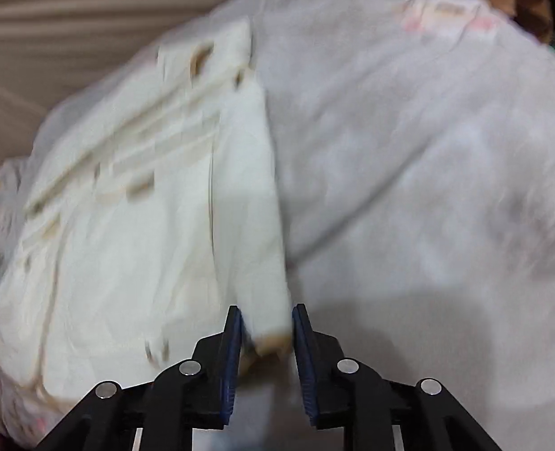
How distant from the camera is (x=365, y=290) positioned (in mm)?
138

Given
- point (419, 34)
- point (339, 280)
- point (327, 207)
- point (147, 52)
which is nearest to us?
point (339, 280)

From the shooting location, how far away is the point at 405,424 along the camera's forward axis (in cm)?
6.0

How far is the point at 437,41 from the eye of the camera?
0.752 ft

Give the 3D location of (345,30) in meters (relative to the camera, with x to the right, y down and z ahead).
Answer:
(0.096, -0.271, 0.307)

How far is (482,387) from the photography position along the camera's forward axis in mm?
88

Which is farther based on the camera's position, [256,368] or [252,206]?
[252,206]

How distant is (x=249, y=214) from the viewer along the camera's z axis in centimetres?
16.2

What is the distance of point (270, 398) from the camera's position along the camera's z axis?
125 millimetres

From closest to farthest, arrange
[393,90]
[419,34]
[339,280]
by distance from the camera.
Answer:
1. [339,280]
2. [393,90]
3. [419,34]

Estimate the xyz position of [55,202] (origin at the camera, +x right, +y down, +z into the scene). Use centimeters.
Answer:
(-36.2, -4.6, 34.6)

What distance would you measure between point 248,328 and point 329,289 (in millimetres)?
52

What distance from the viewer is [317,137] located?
0.684 ft

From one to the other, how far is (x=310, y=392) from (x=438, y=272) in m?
0.097

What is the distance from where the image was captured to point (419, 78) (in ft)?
0.668

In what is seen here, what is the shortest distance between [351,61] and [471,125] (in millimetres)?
152

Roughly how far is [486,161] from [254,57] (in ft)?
1.073

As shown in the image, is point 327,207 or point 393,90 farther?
point 393,90

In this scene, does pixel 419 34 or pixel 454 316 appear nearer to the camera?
pixel 454 316

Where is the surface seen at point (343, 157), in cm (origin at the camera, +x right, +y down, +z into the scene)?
(4.7, -4.8, 18.9)

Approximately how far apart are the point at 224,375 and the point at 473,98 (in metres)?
0.254

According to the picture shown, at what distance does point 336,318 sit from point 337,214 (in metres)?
0.063

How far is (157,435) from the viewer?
4.6cm
